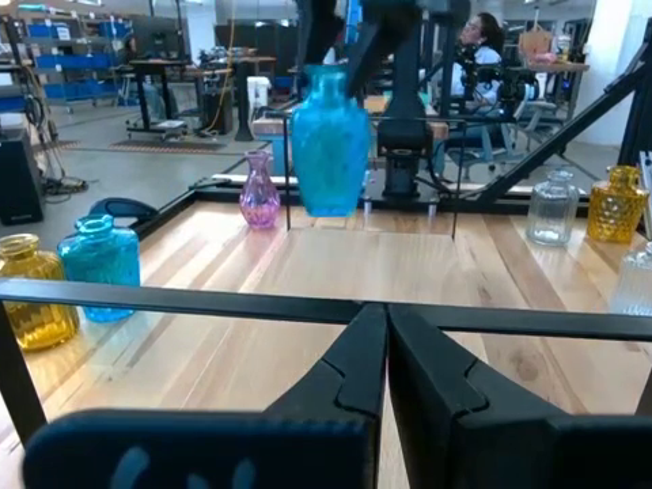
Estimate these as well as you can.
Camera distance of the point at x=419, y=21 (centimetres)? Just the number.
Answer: 34.9
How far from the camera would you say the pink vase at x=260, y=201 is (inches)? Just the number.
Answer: 26.2
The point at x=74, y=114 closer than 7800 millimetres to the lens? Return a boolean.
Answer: true
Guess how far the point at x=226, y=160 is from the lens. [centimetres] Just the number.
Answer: 463.6
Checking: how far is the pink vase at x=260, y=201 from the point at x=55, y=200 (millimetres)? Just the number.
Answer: 3621
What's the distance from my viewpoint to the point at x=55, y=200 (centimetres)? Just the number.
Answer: 362.2
